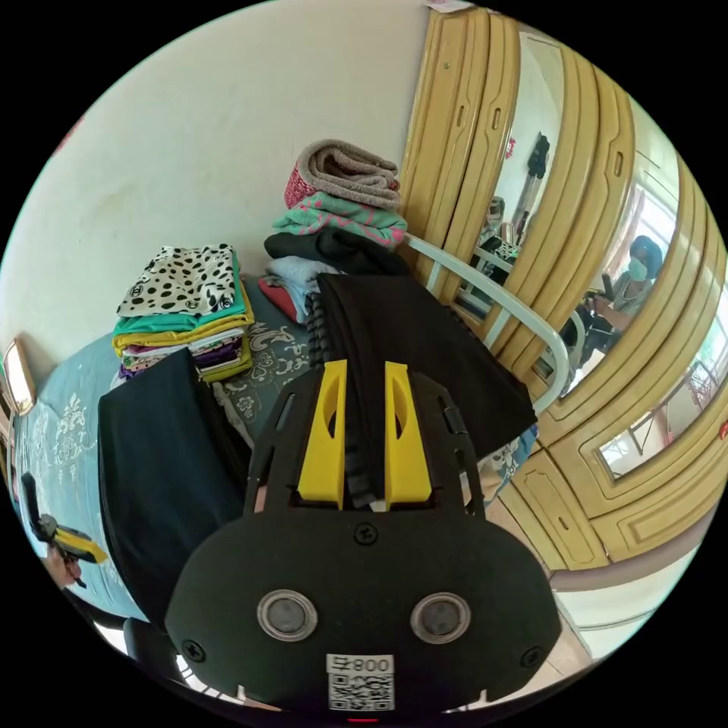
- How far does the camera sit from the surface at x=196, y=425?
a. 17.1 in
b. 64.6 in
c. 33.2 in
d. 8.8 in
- d.
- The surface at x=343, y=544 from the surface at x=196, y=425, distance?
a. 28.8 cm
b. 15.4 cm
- a.
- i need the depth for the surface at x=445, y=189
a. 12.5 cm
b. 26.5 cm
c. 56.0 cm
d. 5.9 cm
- c.
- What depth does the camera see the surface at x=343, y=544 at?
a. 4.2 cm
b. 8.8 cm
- a.
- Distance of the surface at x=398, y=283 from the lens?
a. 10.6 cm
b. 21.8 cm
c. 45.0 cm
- c.
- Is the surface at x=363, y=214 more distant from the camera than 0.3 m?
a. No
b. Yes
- b.
